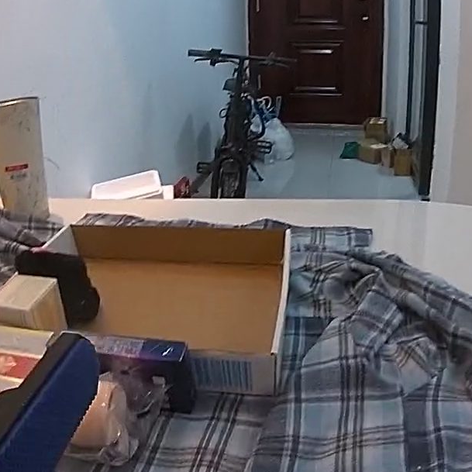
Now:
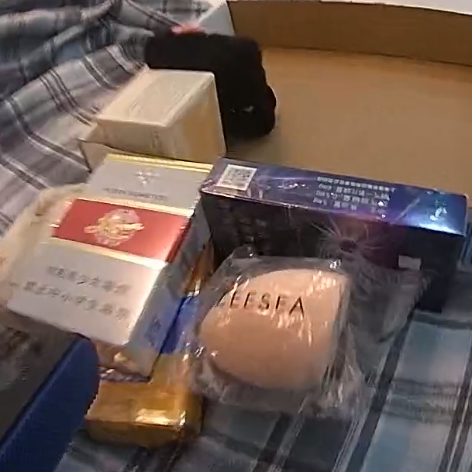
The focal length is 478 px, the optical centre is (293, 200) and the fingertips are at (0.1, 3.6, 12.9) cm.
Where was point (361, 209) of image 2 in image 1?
[127, 351]
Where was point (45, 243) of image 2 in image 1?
out of view
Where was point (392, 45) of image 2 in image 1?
[186, 254]
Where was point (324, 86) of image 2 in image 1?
[135, 285]
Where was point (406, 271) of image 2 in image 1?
[157, 384]
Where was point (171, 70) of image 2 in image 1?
[32, 275]
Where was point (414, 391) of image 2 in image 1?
[170, 452]
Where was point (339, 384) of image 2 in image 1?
[120, 443]
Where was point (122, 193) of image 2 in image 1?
[4, 347]
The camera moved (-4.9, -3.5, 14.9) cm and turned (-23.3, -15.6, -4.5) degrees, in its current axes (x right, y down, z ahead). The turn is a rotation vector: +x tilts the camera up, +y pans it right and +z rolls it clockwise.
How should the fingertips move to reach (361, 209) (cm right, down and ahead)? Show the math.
Match in image 1: (127, 351)
Lens distortion: too large to triangulate
Depth ≈ 16.2 cm
Right of the camera = (x - centre x) * depth / focal length = (361 - 293) * 16.2 / 478 = 2.3 cm
Down from the camera = (y - centre y) * depth / focal length = (209 - 200) * 16.2 / 478 = 0.3 cm
From the fingertips = (right, down, depth) - fingertips = (2.3, 0.3, 16.2) - (0.1, 3.6, 12.9) = (2.2, -3.3, 3.3) cm
Is that point where the fingertips would close? no
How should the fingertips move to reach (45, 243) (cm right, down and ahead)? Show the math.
Match in image 1: out of view, so can't triangulate
Depth ≈ 16.9 cm
Right of the camera ≈ -9.7 cm
Down from the camera ≈ 1.7 cm
From the fingertips = (right, down, depth) - fingertips = (-9.7, 1.7, 16.9) - (0.1, 3.6, 12.9) = (-9.8, -1.9, 4.0) cm
Is that point where the fingertips would close? no
